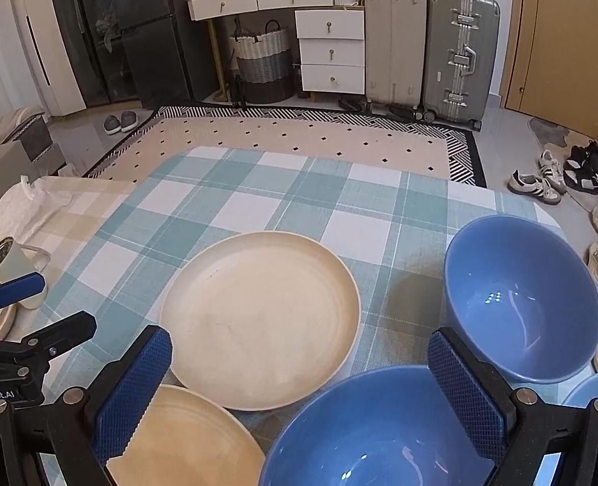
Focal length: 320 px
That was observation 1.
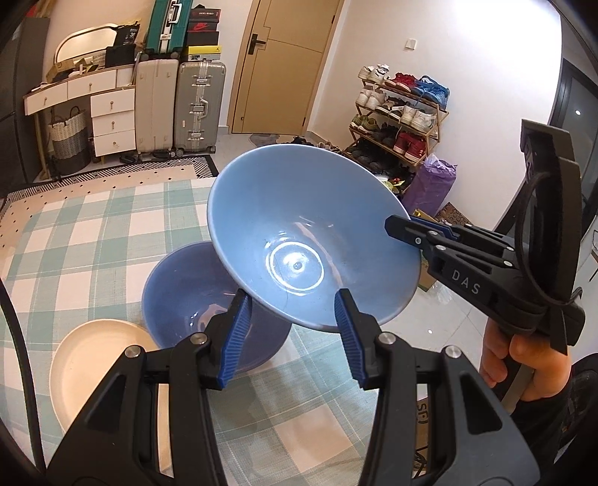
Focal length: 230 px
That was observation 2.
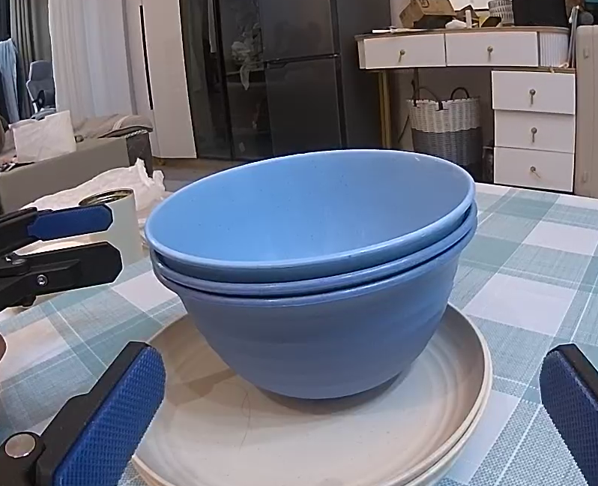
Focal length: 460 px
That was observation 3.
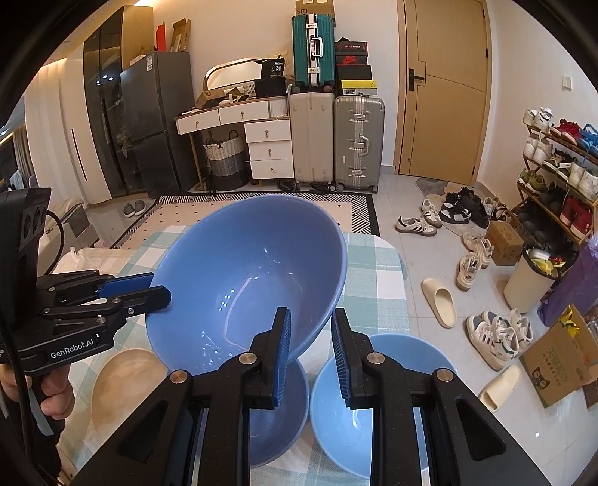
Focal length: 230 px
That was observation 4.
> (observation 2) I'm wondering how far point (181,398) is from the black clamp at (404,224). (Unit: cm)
17.3 cm
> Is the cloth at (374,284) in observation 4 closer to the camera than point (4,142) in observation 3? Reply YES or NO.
YES
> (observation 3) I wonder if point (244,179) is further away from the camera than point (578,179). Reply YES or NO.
NO
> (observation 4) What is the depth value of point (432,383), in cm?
6.0 cm
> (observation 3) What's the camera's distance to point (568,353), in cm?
9.2 cm
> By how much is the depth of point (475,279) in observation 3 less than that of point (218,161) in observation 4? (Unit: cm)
139.5 cm
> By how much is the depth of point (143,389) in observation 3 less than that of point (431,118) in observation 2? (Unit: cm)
130.6 cm
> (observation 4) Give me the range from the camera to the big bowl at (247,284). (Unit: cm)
21.3 cm
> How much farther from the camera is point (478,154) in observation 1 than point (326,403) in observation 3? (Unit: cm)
110.2 cm
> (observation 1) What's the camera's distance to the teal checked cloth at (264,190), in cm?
48.1 cm
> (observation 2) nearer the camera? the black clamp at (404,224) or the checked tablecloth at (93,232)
The black clamp
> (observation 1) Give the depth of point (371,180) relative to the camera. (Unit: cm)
48.0 cm
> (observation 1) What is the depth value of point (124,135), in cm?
186.7 cm
